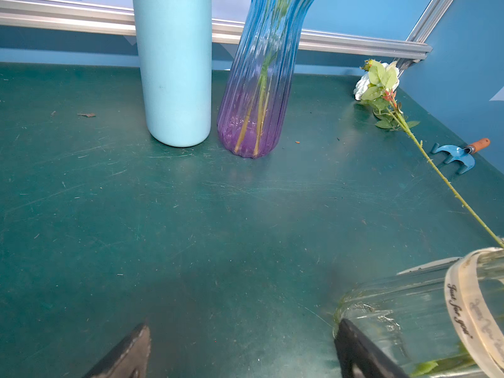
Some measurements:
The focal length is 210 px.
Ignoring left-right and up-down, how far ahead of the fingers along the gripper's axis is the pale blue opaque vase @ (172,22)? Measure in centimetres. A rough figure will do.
roughly 20 cm
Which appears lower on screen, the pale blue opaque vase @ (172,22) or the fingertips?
the fingertips
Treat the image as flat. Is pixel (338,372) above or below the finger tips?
below
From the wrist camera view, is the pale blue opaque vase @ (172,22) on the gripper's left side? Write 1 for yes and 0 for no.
1
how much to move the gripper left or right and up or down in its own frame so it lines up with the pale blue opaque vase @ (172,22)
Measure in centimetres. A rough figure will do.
left by 7 cm / up by 14 cm
